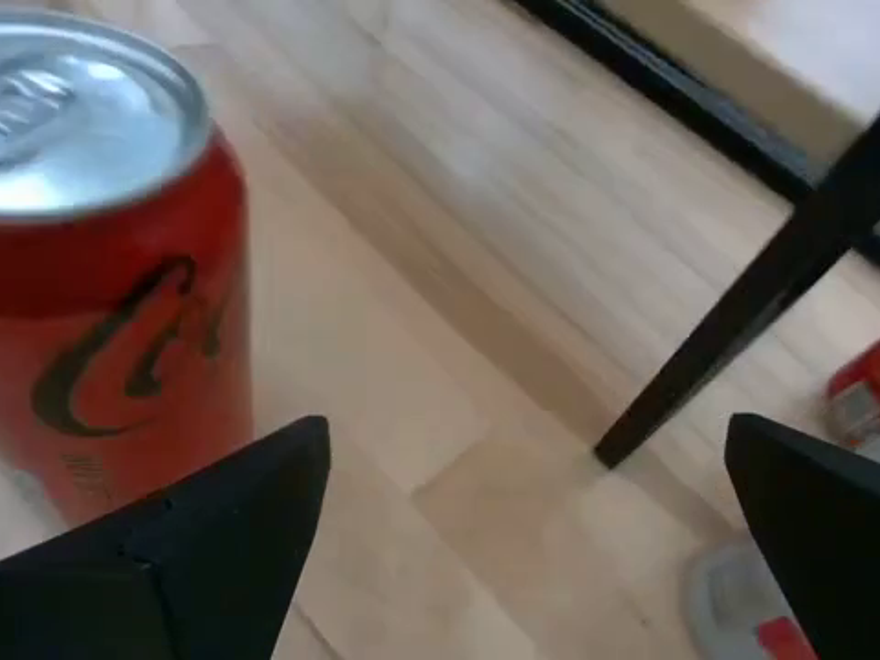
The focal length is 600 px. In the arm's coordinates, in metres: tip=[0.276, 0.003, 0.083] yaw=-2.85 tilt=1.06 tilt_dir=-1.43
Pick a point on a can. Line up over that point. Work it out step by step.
Can: at (74, 211)
Where the gripper would land: (432, 592)
Gap right in the picture ≈ -0.075 m
Gap up in the picture ≈ 0.009 m
Picture right, in the arm's axes = (cos(yaw), sin(yaw)) = (cos(-2.85), sin(-2.85)) = (-0.958, -0.287)
Picture up, in the arm's axes = (-sin(yaw), cos(yaw)) = (0.287, -0.958)
Move = gap right · picture right + gap up · picture up = -0.075 · (-0.958, -0.287) + 0.009 · (0.287, -0.958) = (0.074, 0.013) m
New position = tip + move = (0.276, 0.003) + (0.074, 0.013) = (0.350, 0.016) m
Length of the move = √(0.074² + 0.013²) = 0.075 m
Already lined up (within 0.02 m)? 0.075 ≥ 0.02, so no
